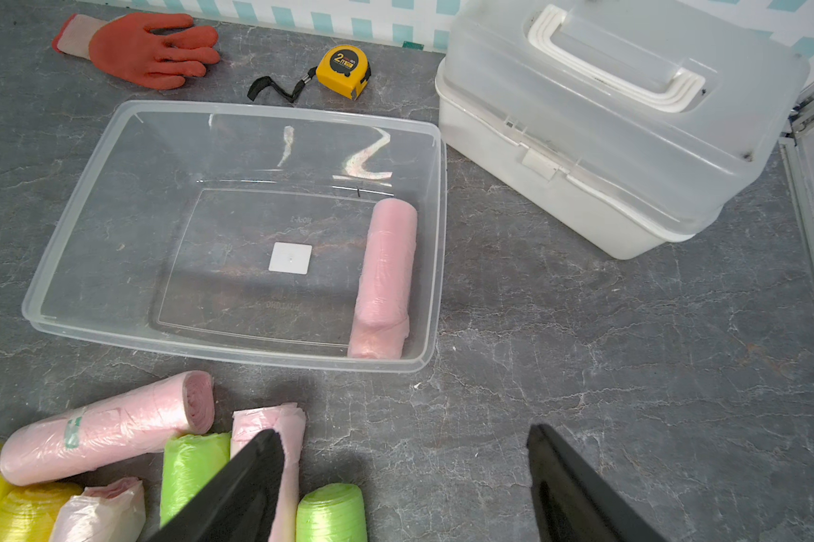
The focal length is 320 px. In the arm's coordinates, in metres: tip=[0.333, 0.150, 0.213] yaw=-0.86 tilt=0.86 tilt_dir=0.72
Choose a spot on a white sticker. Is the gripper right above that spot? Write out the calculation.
White sticker: pixel (290, 257)
Where the gripper would land: (403, 428)
Gap right in the image ≈ -0.123 m
Gap up in the image ≈ 0.153 m
Image right, in the arm's axes = (cos(yaw), sin(yaw)) = (cos(-0.86), sin(-0.86)) = (0.652, -0.758)
Image up, in the arm's axes = (-sin(yaw), cos(yaw)) = (0.758, 0.652)
Move = gap right × image right + gap up × image up = -0.123 × (0.652, -0.758) + 0.153 × (0.758, 0.652) = (0.036, 0.193) m
New position = tip + move = (0.333, 0.150) + (0.036, 0.193) = (0.369, 0.343) m
Length of the move = √(0.036² + 0.193²) = 0.196 m
Lined up (within 0.02 m)? 0.196 ≥ 0.02, so no
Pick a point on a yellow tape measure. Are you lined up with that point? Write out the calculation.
Yellow tape measure: pixel (343, 71)
Where the gripper would land: (403, 428)
Gap right in the image ≈ -0.079 m
Gap up in the image ≈ 0.376 m
Image right, in the arm's axes = (cos(yaw), sin(yaw)) = (cos(-0.86), sin(-0.86)) = (0.652, -0.758)
Image up, in the arm's axes = (-sin(yaw), cos(yaw)) = (0.758, 0.652)
Move = gap right × image right + gap up × image up = -0.079 × (0.652, -0.758) + 0.376 × (0.758, 0.652) = (0.233, 0.305) m
New position = tip + move = (0.333, 0.150) + (0.233, 0.305) = (0.566, 0.455) m
Length of the move = √(0.233² + 0.305²) = 0.384 m
Lined up (within 0.02 m)? 0.384 ≥ 0.02, so no
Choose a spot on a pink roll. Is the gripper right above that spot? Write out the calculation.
Pink roll: pixel (386, 273)
Where the gripper would land: (403, 428)
Gap right in the image ≈ -0.017 m
Gap up in the image ≈ 0.120 m
Image right, in the arm's axes = (cos(yaw), sin(yaw)) = (cos(-0.86), sin(-0.86)) = (0.652, -0.758)
Image up, in the arm's axes = (-sin(yaw), cos(yaw)) = (0.758, 0.652)
Move = gap right × image right + gap up × image up = -0.017 × (0.652, -0.758) + 0.120 × (0.758, 0.652) = (0.080, 0.091) m
New position = tip + move = (0.333, 0.150) + (0.080, 0.091) = (0.413, 0.241) m
Length of the move = √(0.080² + 0.091²) = 0.121 m
Lined up (within 0.02 m)? 0.121 ≥ 0.02, so no
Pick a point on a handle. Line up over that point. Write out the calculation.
Handle: pixel (613, 75)
Where the gripper would land: (403, 428)
Gap right in the image ≈ 0.163 m
Gap up in the image ≈ 0.243 m
Image right, in the arm's axes = (cos(yaw), sin(yaw)) = (cos(-0.86), sin(-0.86)) = (0.652, -0.758)
Image up, in the arm's axes = (-sin(yaw), cos(yaw)) = (0.758, 0.652)
Move = gap right × image right + gap up × image up = 0.163 × (0.652, -0.758) + 0.243 × (0.758, 0.652) = (0.290, 0.035) m
New position = tip + move = (0.333, 0.150) + (0.290, 0.035) = (0.623, 0.185) m
Length of the move = √(0.290² + 0.035²) = 0.292 m
Lined up already (within 0.02 m)? 0.292 ≥ 0.02, so no
